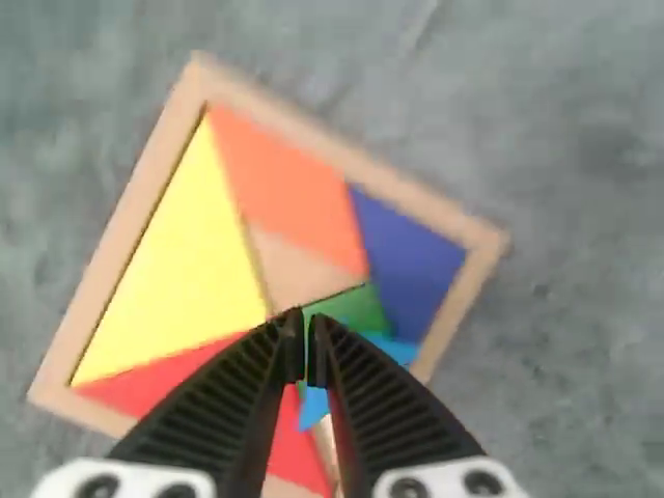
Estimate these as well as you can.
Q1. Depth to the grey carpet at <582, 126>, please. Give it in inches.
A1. 7.1 inches

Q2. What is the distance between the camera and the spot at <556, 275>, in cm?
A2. 18.8 centimeters

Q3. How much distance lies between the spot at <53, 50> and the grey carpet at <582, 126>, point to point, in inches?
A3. 7.6 inches

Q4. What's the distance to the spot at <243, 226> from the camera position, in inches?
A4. 6.4 inches

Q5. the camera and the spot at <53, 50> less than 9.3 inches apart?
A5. Yes

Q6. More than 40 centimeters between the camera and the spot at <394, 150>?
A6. No

